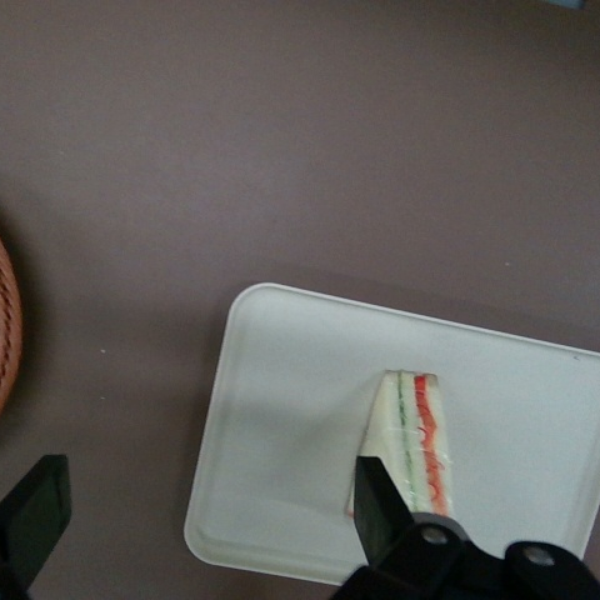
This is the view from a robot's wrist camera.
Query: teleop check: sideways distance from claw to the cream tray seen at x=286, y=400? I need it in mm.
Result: Right by 45 millimeters.
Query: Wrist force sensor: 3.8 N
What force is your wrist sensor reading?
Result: My wrist force sensor is reading 3.8 N.
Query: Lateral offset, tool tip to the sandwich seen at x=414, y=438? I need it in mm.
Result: Right by 145 millimeters.
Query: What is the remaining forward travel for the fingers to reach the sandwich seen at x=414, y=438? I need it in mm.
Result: 217 millimeters.
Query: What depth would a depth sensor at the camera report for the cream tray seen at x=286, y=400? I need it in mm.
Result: 438 millimeters.
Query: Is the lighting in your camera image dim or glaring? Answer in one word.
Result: Dim
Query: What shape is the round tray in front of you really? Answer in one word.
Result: Rectangular
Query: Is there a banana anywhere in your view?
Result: No, there is no banana in view.
